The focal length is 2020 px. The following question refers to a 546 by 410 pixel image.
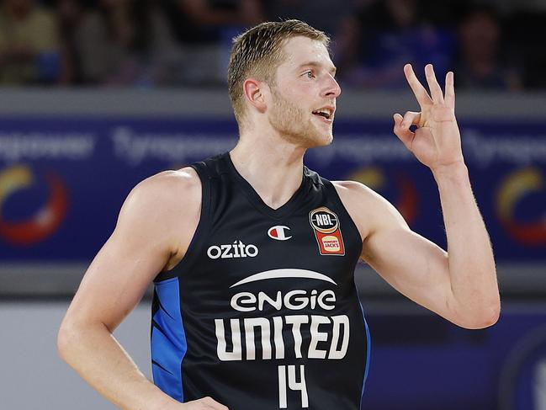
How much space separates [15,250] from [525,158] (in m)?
3.67

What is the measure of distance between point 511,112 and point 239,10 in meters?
2.77

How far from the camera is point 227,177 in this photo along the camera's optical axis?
285 inches

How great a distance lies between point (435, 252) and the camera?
23.6 ft

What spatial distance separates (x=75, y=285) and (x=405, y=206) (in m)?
2.48

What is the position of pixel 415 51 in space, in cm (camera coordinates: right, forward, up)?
(112, 1588, 120)

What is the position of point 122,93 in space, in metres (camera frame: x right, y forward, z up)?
(-1.03, 13.77, 0.76)

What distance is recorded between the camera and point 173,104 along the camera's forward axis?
13890mm

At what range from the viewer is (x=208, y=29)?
1611 centimetres

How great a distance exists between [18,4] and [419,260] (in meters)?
8.57

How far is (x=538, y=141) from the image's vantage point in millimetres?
14469

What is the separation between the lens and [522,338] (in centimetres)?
1341

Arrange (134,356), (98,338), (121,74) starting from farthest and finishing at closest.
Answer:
(121,74) > (134,356) > (98,338)

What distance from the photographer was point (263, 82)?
734 cm

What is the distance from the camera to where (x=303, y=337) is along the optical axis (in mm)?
6813

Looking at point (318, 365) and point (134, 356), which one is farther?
point (134, 356)

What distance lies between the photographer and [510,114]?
14516 millimetres

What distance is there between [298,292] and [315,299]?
0.23ft

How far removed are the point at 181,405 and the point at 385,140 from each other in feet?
27.1

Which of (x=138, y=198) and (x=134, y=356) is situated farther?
(x=134, y=356)

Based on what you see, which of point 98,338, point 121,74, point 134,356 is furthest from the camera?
point 121,74

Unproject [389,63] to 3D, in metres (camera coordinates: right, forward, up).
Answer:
(0.91, 15.88, 1.11)

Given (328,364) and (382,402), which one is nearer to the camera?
(328,364)
